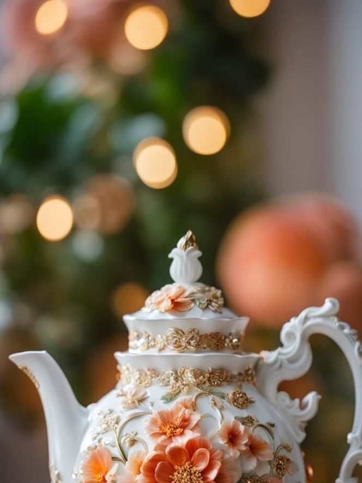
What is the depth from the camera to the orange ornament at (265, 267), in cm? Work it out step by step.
Opposite edges: (271, 206), (271, 328)
Physical size parallel to the image plane ≈ 9.7 cm
Size in the image = 328 - 206 = 122 px
Focal length ≈ 1640 px
Depth = focal length * physical size / size in the image = 1640 * 9.7 / 122 = 130.4 cm
